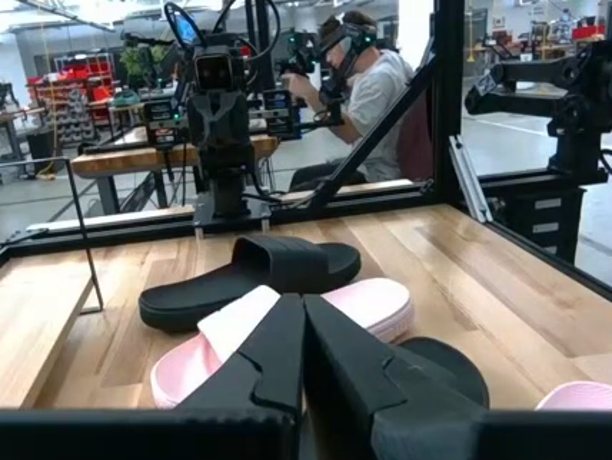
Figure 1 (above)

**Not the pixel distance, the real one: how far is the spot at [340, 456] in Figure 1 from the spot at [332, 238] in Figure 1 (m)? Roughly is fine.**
0.63 meters

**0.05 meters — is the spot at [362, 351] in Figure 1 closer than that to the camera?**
nope

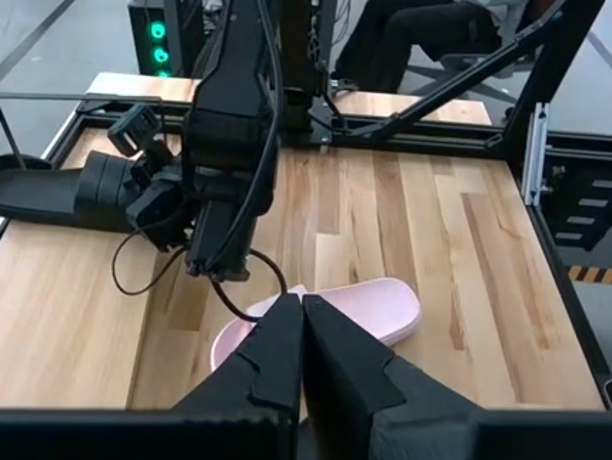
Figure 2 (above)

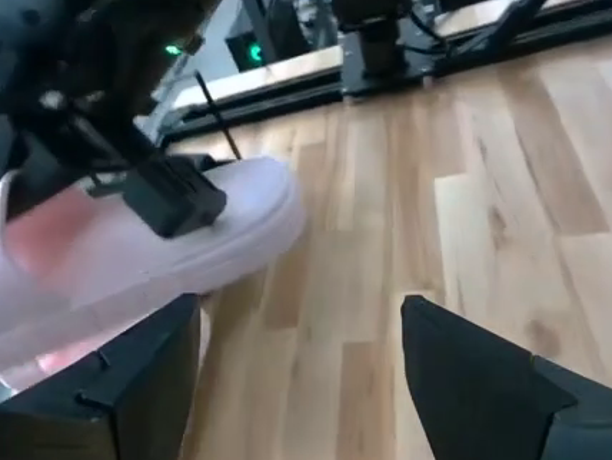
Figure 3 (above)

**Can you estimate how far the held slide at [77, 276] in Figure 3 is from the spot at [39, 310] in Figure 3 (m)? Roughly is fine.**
0.02 meters

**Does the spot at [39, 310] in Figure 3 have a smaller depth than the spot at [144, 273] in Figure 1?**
yep

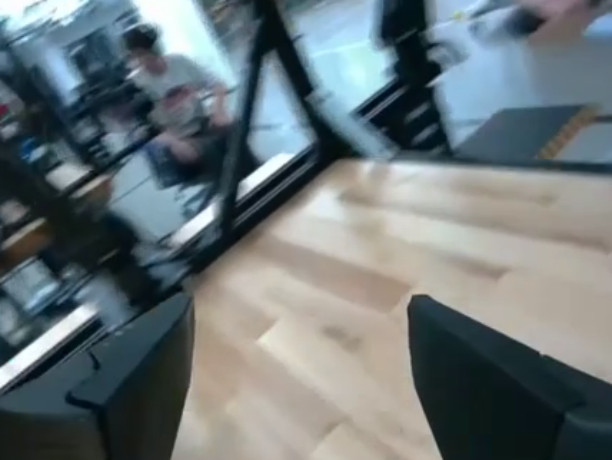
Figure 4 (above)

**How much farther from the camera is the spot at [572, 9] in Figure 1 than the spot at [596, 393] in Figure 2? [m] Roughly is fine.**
4.08 meters

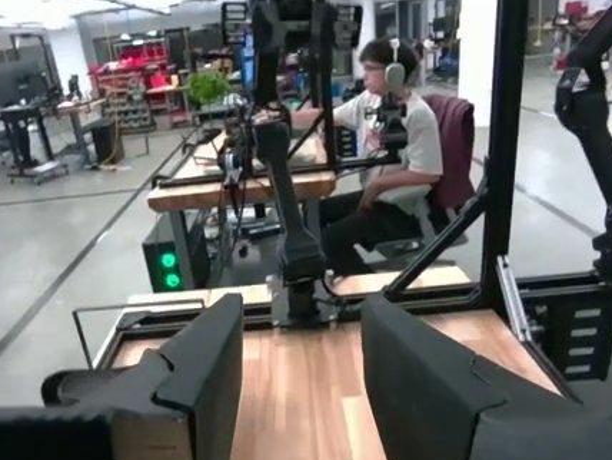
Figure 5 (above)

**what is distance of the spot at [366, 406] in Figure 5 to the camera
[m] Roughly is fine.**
0.72 meters

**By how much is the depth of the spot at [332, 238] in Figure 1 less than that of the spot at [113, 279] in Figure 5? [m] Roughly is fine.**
2.39 meters

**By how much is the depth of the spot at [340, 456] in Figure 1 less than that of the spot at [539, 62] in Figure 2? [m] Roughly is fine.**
0.63 meters

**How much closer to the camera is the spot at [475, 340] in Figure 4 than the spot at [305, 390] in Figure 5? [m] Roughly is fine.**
0.68 meters

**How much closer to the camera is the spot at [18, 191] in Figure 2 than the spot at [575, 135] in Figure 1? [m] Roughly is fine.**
0.26 meters

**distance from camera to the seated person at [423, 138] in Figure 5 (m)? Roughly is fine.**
2.16 meters

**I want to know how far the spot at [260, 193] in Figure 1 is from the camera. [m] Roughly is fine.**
0.80 meters

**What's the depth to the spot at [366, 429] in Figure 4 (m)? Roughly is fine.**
0.34 meters

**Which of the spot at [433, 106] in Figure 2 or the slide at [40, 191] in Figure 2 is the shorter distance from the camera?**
the slide at [40, 191] in Figure 2

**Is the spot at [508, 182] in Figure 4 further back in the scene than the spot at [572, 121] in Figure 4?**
nope

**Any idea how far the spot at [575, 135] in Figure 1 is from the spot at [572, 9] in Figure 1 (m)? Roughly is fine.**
4.72 meters

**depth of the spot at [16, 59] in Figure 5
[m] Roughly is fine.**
5.01 meters

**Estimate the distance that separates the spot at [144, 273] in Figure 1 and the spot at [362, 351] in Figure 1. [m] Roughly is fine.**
0.60 meters

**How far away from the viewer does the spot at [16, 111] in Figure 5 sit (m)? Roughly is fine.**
4.99 meters

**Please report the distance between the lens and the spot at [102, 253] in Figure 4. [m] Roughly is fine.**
0.57 meters

